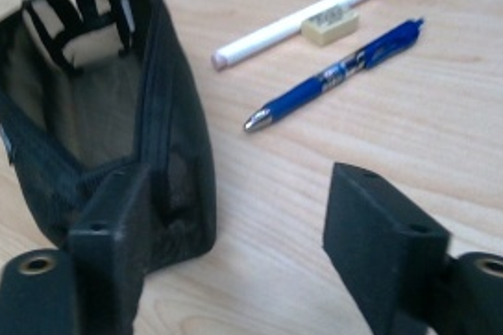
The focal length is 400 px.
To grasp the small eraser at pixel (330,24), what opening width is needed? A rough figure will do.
1 inch
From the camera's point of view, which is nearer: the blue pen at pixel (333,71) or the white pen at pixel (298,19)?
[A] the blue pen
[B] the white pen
A
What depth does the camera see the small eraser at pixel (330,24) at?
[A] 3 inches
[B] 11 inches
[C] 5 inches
B
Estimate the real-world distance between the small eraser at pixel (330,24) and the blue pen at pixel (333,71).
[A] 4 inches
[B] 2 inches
B
